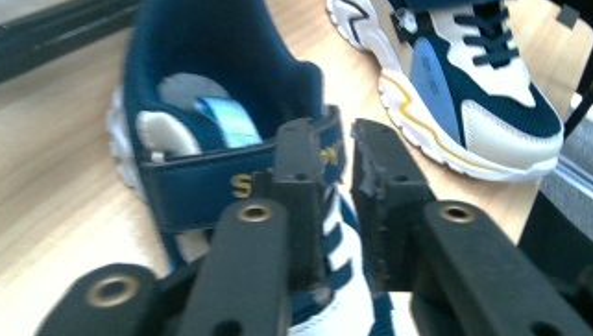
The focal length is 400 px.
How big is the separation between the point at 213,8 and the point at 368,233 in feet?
0.371

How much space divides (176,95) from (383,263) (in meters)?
0.115

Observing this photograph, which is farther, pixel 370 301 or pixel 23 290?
pixel 23 290

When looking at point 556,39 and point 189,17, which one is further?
point 556,39

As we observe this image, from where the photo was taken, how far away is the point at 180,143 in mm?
120

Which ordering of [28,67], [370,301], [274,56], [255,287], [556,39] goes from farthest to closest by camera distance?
[556,39] > [28,67] > [274,56] > [370,301] > [255,287]

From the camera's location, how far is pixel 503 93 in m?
0.238

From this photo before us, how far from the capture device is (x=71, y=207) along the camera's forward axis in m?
0.193

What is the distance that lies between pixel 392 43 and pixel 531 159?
0.384 feet

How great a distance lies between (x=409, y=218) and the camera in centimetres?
8.4

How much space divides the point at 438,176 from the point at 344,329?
0.500 feet

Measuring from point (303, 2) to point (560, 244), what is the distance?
1.015 ft

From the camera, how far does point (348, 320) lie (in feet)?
0.456

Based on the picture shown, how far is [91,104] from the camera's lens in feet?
0.748

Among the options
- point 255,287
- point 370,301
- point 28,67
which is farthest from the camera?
point 28,67

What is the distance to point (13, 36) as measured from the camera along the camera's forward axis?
8.96 inches

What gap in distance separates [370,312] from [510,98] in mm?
168

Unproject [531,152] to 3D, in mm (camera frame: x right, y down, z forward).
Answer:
(138, -9, 231)

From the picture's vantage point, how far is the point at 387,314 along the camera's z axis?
14.9 cm

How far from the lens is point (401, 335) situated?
0.192m

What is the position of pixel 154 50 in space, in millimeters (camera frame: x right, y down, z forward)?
(-55, -45, 154)

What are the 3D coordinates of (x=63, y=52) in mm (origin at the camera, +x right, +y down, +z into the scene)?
(-139, -69, 241)

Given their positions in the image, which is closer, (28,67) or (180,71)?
(180,71)
